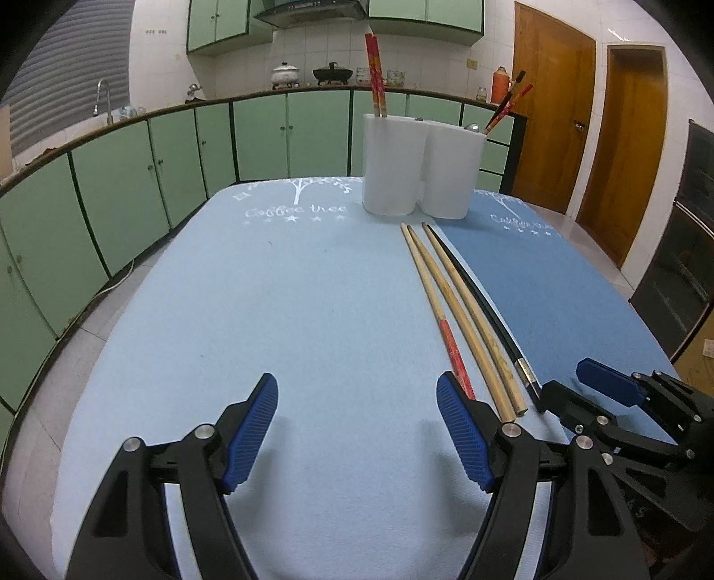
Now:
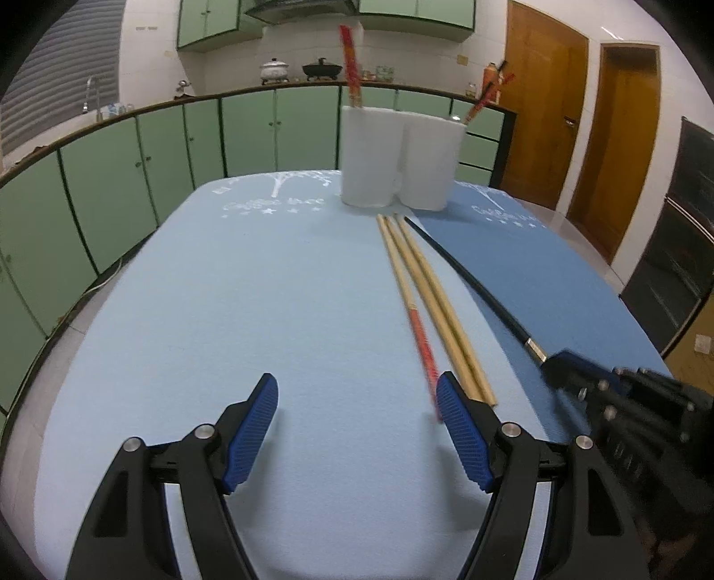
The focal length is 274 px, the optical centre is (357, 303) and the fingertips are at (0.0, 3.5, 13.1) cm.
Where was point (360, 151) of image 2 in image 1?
[384, 160]
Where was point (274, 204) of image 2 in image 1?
[297, 211]
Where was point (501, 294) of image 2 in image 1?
[516, 304]
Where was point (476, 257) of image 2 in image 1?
[497, 266]
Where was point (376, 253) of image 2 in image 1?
[400, 262]
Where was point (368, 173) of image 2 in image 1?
[391, 182]
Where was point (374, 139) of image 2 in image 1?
[397, 148]
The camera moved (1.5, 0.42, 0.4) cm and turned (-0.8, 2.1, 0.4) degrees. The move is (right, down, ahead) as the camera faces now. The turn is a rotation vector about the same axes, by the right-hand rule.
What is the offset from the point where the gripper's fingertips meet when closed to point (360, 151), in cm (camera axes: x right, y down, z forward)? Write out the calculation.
In image 1: (384, 160)
Lens distortion: too large to triangulate
Estimated depth ≈ 27.5 cm
Right of the camera ≈ 0.4 cm
Down from the camera ≈ -17.2 cm
From the fingertips = (right, down, depth) - fingertips = (0.4, -17.2, 27.5) - (0.0, 3.5, 13.1) = (0.4, -20.7, 14.4) cm
Between the fingers? no
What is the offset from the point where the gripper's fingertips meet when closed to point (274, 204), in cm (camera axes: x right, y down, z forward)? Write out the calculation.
In image 1: (297, 211)
Lens distortion: too large to triangulate
Estimated depth ≈ 31.8 cm
Right of the camera ≈ -10.4 cm
Down from the camera ≈ -12.5 cm
From the fingertips = (right, down, depth) - fingertips = (-10.4, -12.5, 31.8) - (0.0, 3.5, 13.1) = (-10.4, -16.0, 18.7) cm
Between the fingers? no
